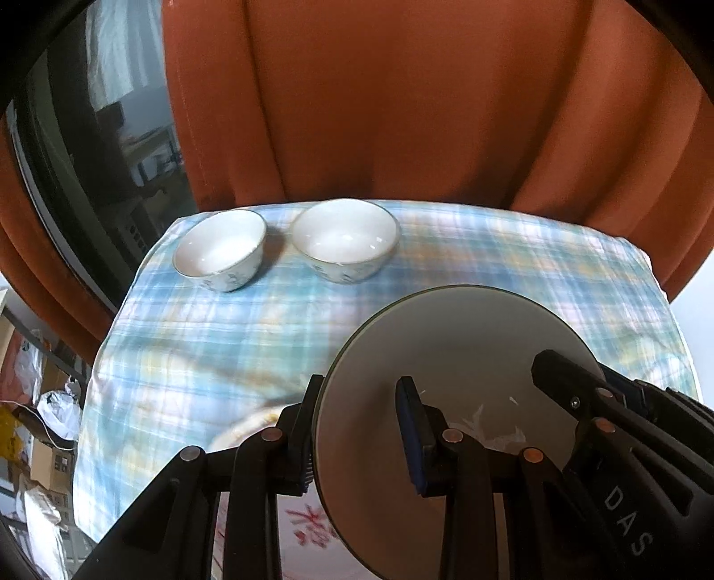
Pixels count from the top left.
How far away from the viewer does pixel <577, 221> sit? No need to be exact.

Around 454mm

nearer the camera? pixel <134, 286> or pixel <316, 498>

Pixel <316, 498>

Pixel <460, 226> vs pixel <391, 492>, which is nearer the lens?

Pixel <391, 492>

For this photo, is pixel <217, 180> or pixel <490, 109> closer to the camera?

Pixel <490, 109>

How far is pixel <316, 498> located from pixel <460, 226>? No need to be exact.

Around 426mm

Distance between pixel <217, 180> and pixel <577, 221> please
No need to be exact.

Around 751mm

